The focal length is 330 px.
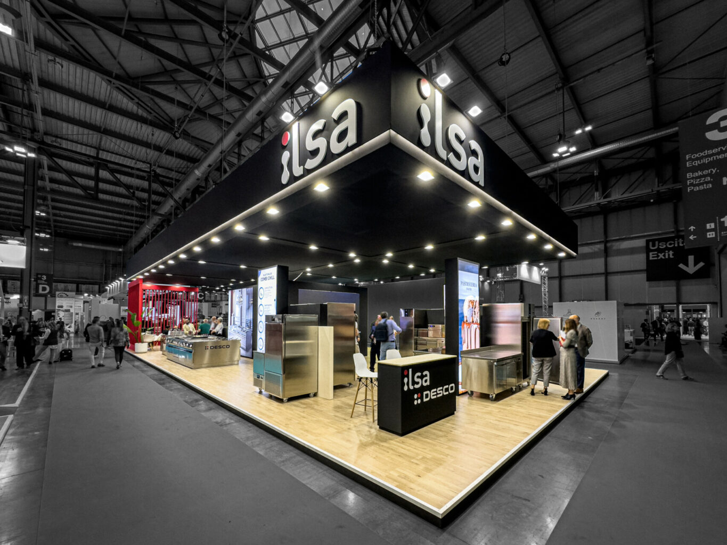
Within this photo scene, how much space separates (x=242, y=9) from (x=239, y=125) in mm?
2187

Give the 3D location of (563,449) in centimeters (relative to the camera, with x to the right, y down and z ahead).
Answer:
(233, 208, 389)

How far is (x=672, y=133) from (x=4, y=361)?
19.8m

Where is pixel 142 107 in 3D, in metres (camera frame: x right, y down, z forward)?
(-5.41, -4.05, 8.17)

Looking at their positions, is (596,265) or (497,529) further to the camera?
(596,265)

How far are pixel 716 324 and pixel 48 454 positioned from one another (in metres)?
22.5

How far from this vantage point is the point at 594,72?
7.42 m

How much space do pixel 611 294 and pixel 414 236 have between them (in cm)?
1618

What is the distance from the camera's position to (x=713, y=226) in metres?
5.31

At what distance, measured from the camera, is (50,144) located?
32.0ft

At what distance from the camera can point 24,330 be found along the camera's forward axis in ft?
29.6

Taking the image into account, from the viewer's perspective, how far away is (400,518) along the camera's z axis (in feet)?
8.43

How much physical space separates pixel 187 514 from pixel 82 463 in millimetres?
1752

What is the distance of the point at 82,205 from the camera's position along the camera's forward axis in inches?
731

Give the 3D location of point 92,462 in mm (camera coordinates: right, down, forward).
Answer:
(-2791, 1960, 3441)

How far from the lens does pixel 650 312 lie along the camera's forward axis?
19546mm

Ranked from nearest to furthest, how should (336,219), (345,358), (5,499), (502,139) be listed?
(5,499) → (336,219) → (345,358) → (502,139)

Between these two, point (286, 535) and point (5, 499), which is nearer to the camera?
point (286, 535)

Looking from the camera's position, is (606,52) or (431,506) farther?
(606,52)

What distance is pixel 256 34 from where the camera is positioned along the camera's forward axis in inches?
298

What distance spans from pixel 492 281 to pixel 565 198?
234 inches

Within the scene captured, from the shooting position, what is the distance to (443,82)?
614 centimetres

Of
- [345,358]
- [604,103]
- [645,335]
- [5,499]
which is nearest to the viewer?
[5,499]
